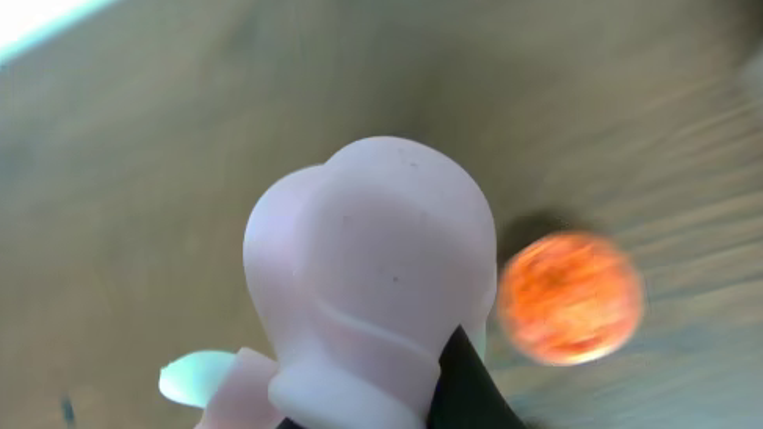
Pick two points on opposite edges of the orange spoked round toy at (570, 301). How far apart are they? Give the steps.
Real size: about 5.1 cm
Edge pixels: (539, 239), (598, 357)
Size in the image = sqrt((598 - 539)^2 + (357 - 239)^2) = 132 px
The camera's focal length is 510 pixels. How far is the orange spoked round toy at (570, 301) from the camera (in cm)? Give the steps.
Depth = focal length * real size / size in the image = 510 * 5.1 / 132 = 19.7 cm
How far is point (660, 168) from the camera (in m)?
0.237
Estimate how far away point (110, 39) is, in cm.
35.7
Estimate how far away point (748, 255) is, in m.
0.217
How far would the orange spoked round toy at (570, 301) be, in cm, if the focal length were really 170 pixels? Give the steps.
Depth = focal length * real size / size in the image = 170 * 5.1 / 132 = 6.6 cm
